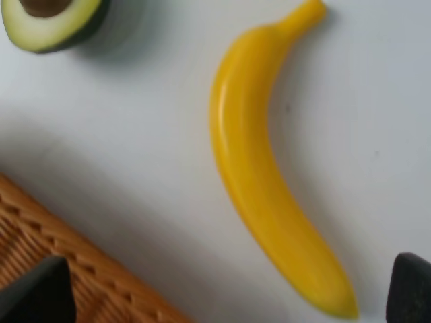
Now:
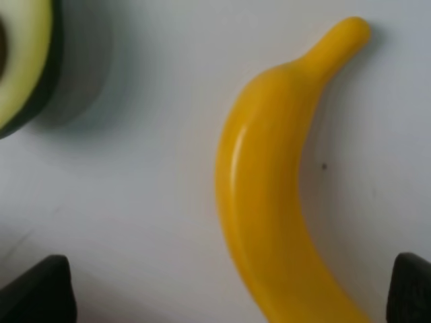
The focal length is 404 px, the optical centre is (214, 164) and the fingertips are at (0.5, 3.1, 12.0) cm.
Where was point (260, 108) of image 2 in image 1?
[244, 49]
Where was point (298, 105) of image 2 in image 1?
[271, 50]
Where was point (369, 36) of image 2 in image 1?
[325, 13]
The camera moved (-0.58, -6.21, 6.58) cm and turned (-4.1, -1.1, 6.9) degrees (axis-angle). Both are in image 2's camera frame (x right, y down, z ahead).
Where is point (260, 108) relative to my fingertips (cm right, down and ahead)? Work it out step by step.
In image 1: (244, 49)
Lens distortion: small
Corrected for the turn = (244, 49) rotated by (4.1, 1.1, -6.9) degrees = (236, 14)
Shift in y = 14 - 108 = -94 px
Pixels from centre = 14 - 164 = -150 px
Depth = (focal length * move down - pixels from centre * move ahead) / shift = (404 * (-6.21) - (-150) * 6.58) / (-94) = (-2508.84 - (-987)) / (-94) = -1521.84 / (-94) = 16.2 cm
Right of the camera = (x - centre x) * depth / focal length = (260 - 214) * 16.2 / 404 = 1.8 cm
Down from the camera = (y - centre y) * depth / focal length = (108 - 164) * 16.2 / 404 = -2.2 cm
Offset = (right, down, depth) - fingertips = (1.8, -2.2, 16.2) - (0.5, 3.1, 12.0) = (1.3, -5.3, 4.2) cm
Would closing now pinch that exact spot? no
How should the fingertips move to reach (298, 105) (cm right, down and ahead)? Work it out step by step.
In image 1: (271, 50)
Lens distortion: small
Corrected for the turn = (271, 50) rotated by (4.1, 1.1, -6.9) degrees = (264, 11)
Shift in y = 11 - 105 = -94 px
Pixels from centre = 11 - 164 = -153 px
Depth = (focal length * move down - pixels from centre * move ahead) / shift = (404 * (-6.21) - (-153) * 6.58) / (-94) = (-2508.84 - (-1006.74)) / (-94) = -1502.1 / (-94) = 16.0 cm
Right of the camera = (x - centre x) * depth / focal length = (298 - 214) * 16.0 / 404 = 3.3 cm
Down from the camera = (y - centre y) * depth / focal length = (105 - 164) * 16.0 / 404 = -2.3 cm
Offset = (right, down, depth) - fingertips = (3.3, -2.3, 16.0) - (0.5, 3.1, 12.0) = (2.8, -5.4, 4.0) cm
Would closing now pinch that exact spot? no
